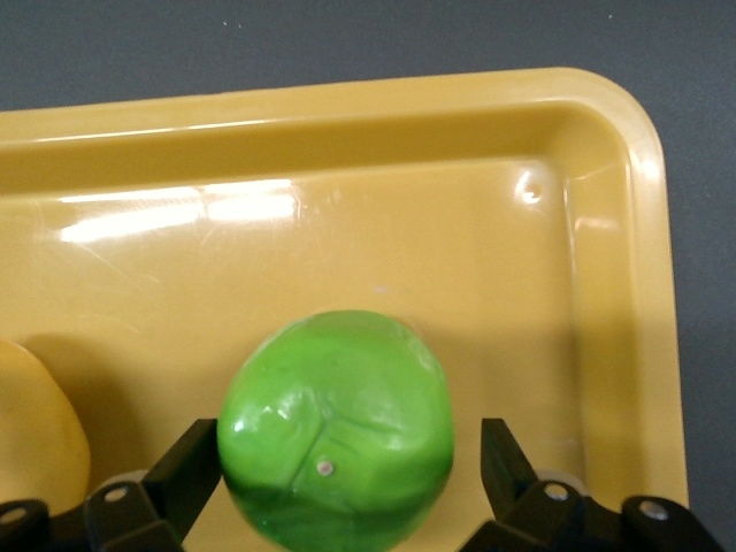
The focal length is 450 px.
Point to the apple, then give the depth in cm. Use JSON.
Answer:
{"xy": [336, 428], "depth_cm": 11.9}

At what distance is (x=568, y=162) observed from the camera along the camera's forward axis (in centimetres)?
17.7

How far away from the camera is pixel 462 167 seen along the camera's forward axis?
7.29 inches

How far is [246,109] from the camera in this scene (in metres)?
0.156

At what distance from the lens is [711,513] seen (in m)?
0.185

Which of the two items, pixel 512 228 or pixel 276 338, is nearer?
pixel 276 338

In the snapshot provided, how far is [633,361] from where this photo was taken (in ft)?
0.526

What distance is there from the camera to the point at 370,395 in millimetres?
122

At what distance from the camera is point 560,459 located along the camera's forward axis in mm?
185

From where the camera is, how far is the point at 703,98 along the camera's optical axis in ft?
0.609

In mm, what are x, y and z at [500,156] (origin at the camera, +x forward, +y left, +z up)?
(183, -54, 50)

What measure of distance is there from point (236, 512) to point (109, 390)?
2.95 inches

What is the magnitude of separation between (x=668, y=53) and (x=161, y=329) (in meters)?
0.244

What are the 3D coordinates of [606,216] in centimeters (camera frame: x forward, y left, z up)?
(16.6, -8.9, 2.3)

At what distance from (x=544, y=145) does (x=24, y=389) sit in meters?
0.211

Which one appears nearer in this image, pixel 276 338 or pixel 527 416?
pixel 276 338

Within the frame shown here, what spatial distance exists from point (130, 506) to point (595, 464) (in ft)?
0.552
